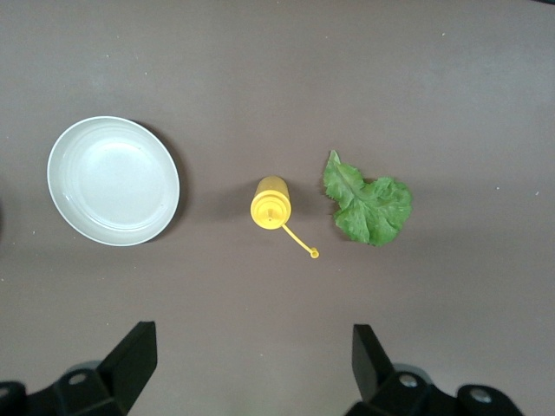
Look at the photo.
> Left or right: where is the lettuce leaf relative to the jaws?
right
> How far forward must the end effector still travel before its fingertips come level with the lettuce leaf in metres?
roughly 0.36 meters
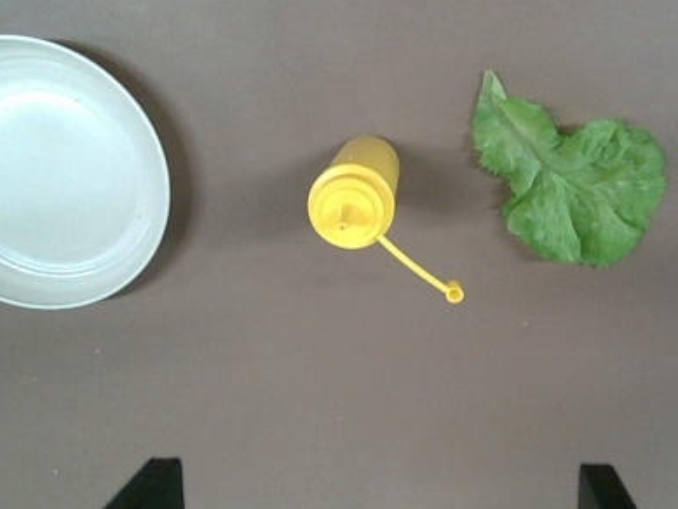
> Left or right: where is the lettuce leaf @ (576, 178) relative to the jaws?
right
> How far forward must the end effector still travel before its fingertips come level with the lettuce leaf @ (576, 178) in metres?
roughly 0.34 meters
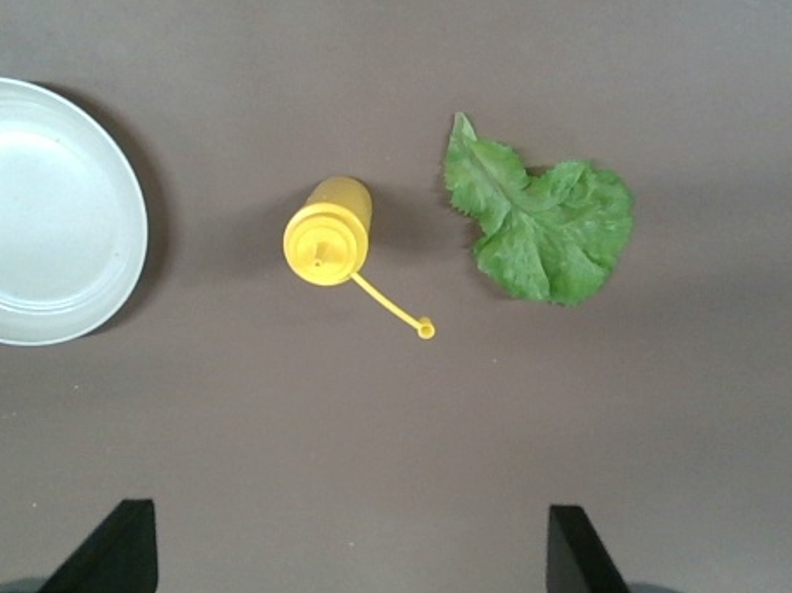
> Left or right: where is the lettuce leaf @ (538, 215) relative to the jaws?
right
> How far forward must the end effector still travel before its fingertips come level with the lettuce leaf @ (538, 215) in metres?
roughly 0.35 meters
